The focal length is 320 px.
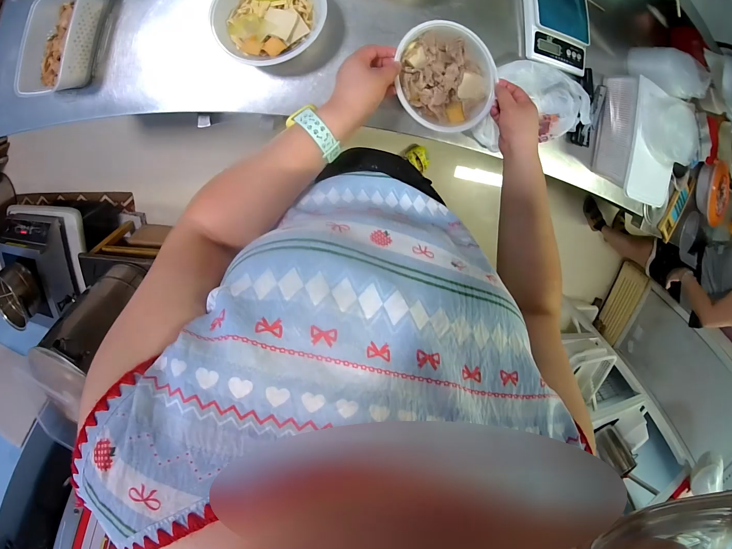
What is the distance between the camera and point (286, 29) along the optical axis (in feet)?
1.101

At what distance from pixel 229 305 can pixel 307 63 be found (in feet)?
1.359

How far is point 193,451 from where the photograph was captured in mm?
135

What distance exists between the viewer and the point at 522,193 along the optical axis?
1.207ft

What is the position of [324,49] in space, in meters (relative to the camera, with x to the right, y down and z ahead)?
(-0.058, -0.350, 0.400)

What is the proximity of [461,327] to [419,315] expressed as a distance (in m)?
0.035

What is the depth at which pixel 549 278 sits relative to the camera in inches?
14.32

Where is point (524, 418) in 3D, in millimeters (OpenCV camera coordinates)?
(117, 105, 195)

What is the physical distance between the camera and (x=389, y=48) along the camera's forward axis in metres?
0.349

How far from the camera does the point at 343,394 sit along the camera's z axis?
18.2 cm

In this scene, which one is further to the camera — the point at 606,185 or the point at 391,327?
the point at 606,185

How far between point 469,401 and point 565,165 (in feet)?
2.048

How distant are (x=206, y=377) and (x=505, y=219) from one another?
397mm

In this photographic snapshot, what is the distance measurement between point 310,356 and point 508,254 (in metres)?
0.310

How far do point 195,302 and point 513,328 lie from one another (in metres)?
0.254

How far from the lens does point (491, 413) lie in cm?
19.7

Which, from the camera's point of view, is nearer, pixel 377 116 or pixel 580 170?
pixel 377 116

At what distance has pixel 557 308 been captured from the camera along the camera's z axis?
35.9cm

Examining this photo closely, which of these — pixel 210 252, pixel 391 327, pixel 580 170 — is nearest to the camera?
pixel 391 327

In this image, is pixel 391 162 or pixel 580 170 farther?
pixel 580 170

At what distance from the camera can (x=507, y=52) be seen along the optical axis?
41.3 centimetres

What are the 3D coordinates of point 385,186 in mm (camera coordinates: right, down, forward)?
(26, -110, 389)

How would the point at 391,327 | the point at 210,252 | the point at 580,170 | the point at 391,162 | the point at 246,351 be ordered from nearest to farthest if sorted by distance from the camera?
1. the point at 246,351
2. the point at 391,327
3. the point at 210,252
4. the point at 391,162
5. the point at 580,170
